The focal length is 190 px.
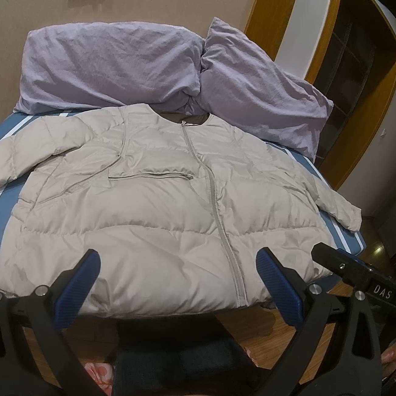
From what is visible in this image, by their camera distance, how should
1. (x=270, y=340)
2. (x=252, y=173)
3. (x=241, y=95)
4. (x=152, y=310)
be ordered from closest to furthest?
(x=152, y=310), (x=252, y=173), (x=241, y=95), (x=270, y=340)

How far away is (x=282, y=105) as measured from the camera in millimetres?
585

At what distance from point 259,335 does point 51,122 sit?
1.15m

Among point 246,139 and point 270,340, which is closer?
point 246,139

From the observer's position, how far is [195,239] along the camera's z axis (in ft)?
0.71

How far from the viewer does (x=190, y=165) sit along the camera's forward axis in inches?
11.95

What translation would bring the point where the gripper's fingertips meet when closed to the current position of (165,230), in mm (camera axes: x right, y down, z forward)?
(-24, 1, 79)

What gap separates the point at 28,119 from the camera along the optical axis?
34.6cm

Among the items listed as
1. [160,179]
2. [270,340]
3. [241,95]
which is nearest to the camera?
[160,179]

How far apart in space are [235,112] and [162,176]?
42.8cm

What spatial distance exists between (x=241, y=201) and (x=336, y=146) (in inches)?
65.84

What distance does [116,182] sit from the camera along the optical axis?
234 mm

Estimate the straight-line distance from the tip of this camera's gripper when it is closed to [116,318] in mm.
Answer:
92

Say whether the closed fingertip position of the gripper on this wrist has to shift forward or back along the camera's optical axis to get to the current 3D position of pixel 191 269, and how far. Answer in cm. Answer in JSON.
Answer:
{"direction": "forward", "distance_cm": 5.1}

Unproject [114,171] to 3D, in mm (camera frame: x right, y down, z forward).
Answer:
(-122, -39, 257)

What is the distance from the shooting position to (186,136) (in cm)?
44.5

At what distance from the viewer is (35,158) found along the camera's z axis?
0.22 metres

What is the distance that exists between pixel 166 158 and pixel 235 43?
1.644 ft

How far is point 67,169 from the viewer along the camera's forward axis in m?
0.24

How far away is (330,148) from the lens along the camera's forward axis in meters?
1.41

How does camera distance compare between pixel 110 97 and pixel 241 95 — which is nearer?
pixel 110 97

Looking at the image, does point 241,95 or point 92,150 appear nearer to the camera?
point 92,150

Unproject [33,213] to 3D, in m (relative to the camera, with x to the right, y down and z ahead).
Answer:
(-0.203, 0.019, 0.166)

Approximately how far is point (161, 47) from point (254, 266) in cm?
58.9

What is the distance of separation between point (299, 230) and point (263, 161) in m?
0.22

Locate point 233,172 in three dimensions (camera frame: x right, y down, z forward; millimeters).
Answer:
(64, -45, 332)

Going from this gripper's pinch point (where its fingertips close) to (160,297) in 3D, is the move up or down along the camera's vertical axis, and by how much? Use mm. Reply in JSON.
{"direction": "down", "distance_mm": 50}
